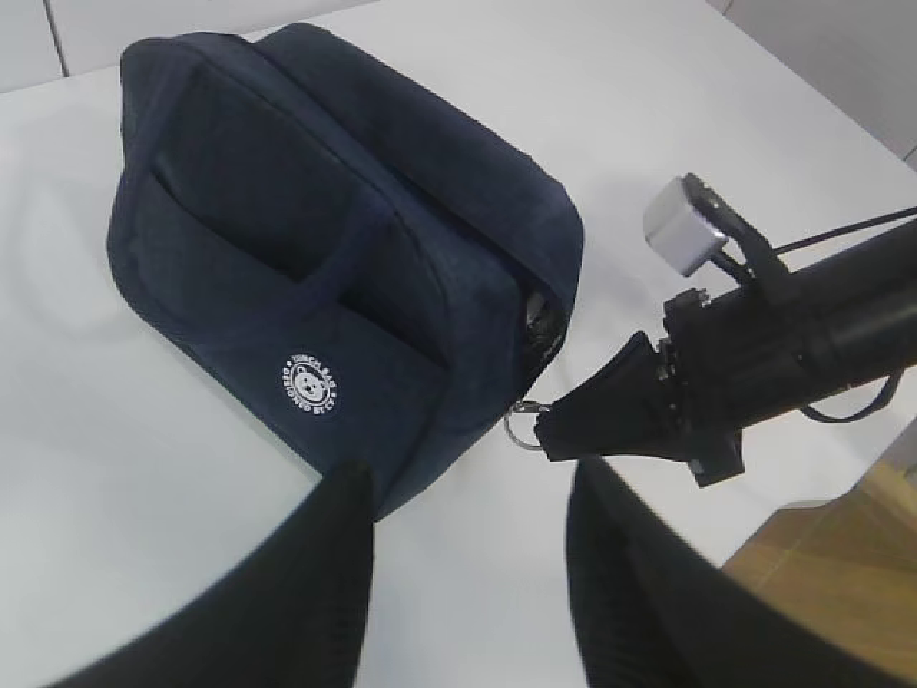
**Question:** From this vantage point, how far off is the lunch bag at column 330, row 244?
**Answer:** about 30.1 cm

**Question:** In the left-right direction, how far is the lunch bag at column 330, row 244 from the fingers?
**Answer:** 5.8 cm left

